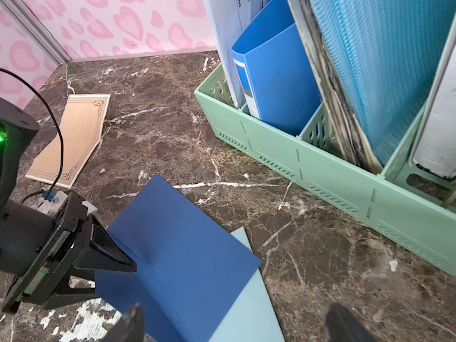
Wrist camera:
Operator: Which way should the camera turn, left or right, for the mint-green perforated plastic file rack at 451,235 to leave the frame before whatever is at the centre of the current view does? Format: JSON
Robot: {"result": "left"}
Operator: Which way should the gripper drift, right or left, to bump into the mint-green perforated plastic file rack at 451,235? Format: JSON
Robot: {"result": "right"}
